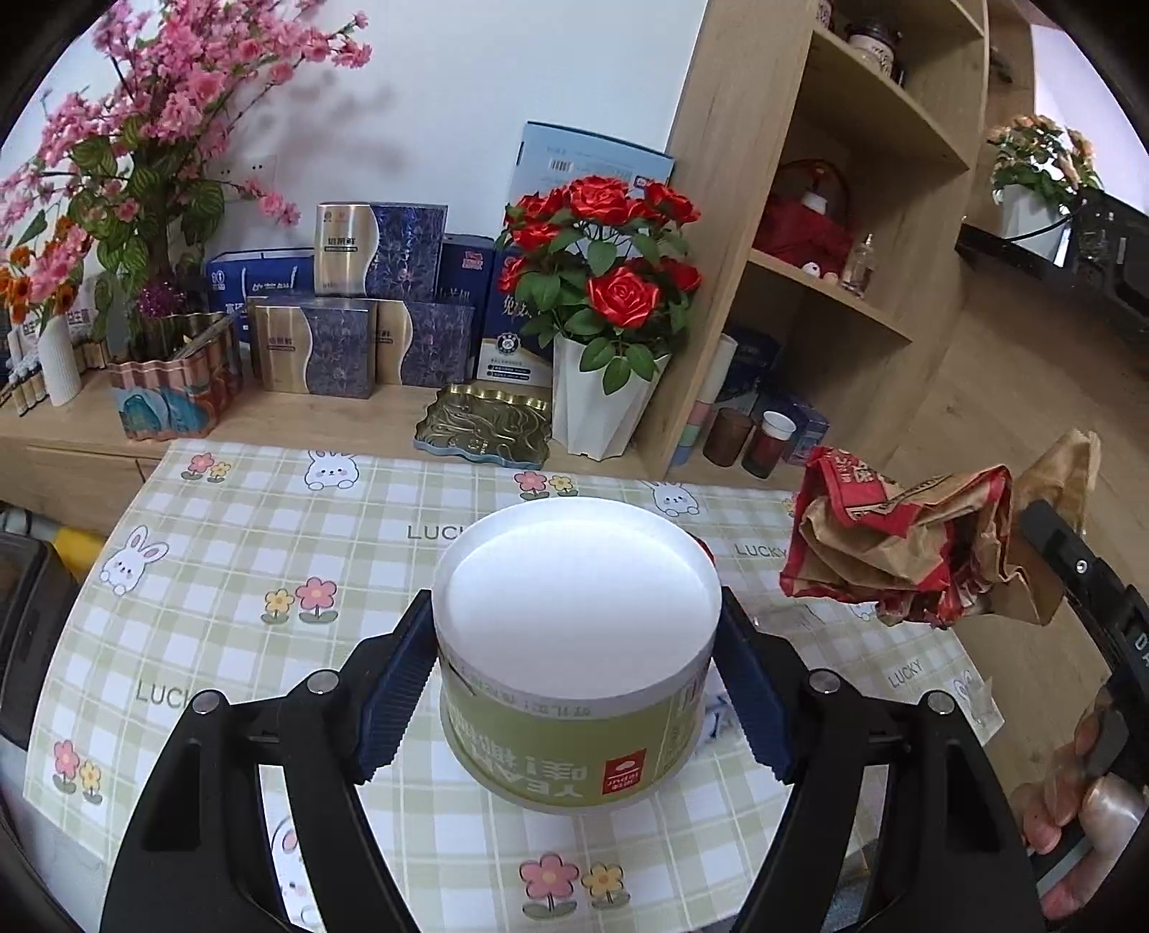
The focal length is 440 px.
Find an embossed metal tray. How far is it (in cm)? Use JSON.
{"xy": [489, 424], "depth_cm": 71.1}
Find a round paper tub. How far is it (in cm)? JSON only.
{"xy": [574, 668], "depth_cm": 8.4}
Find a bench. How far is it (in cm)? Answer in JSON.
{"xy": [238, 575], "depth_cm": 34.1}
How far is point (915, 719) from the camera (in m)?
0.061
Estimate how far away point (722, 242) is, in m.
0.513
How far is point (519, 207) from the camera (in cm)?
59.0
